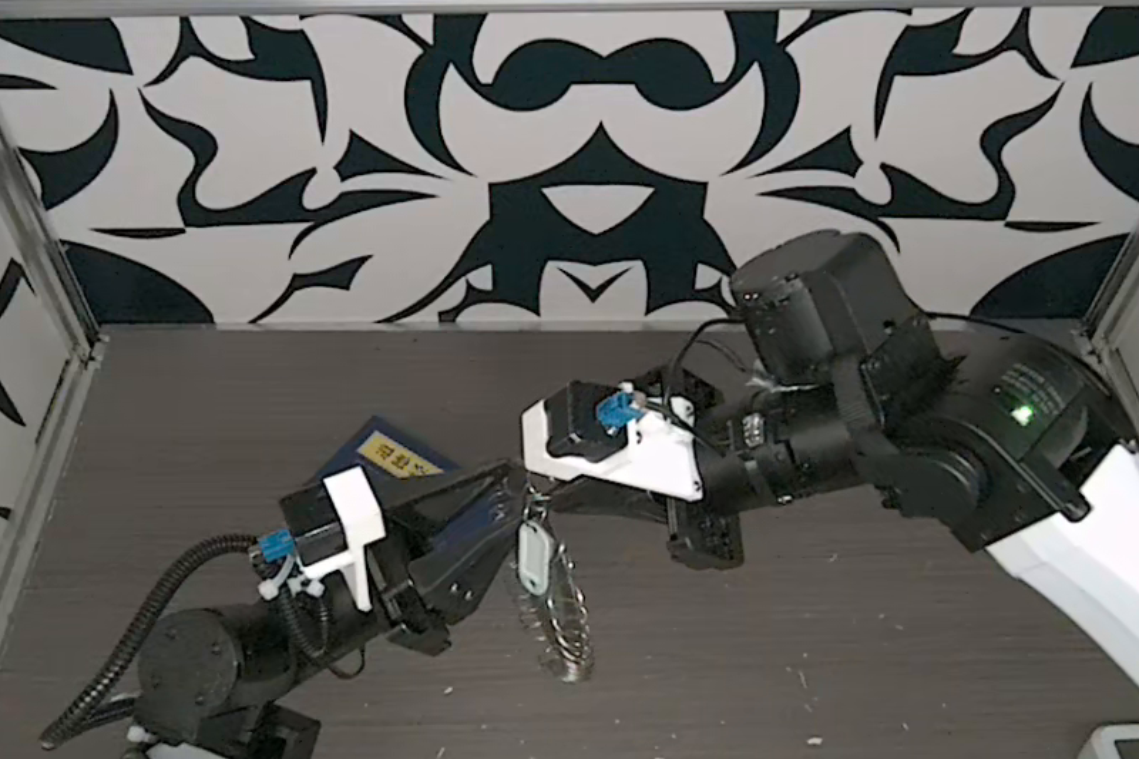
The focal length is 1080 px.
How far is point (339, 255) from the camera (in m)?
1.191
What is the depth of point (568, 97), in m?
1.058
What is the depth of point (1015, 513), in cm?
43.7
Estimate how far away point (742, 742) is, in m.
0.925
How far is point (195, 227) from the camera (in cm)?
116.5
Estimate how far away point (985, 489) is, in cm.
43.5
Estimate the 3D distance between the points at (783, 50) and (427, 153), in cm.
36.3
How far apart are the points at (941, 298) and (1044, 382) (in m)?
0.853
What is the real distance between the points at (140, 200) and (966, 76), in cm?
84.3
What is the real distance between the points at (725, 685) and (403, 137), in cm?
61.8
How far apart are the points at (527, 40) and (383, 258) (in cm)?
30.1
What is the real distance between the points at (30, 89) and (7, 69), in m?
0.027
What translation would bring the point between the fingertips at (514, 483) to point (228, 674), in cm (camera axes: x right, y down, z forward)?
-14.4, 9.4, -8.0
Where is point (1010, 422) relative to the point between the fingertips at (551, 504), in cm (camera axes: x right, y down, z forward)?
18.4, -4.4, -18.3
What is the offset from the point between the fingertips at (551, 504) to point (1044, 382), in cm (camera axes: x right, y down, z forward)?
20.4, -6.1, -17.0
